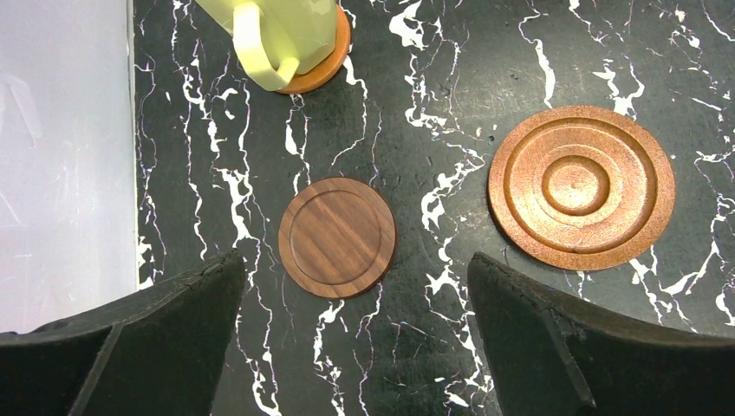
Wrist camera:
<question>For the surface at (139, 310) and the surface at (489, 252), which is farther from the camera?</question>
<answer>surface at (489, 252)</answer>
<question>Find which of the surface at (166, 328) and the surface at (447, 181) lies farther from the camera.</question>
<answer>surface at (447, 181)</answer>
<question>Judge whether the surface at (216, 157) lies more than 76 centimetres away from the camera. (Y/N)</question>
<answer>N.</answer>
